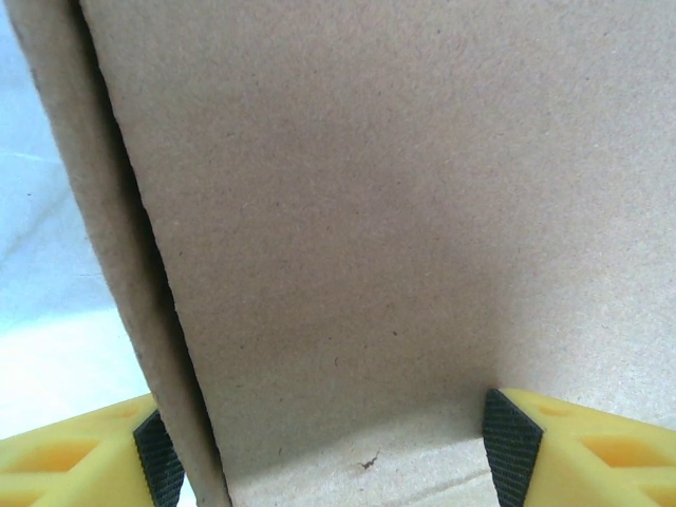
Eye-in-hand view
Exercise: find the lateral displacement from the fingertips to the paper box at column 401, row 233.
For the paper box at column 401, row 233: 0.012m right.
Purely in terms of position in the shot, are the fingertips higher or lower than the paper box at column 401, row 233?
In the shot, the fingertips appear lower than the paper box at column 401, row 233.
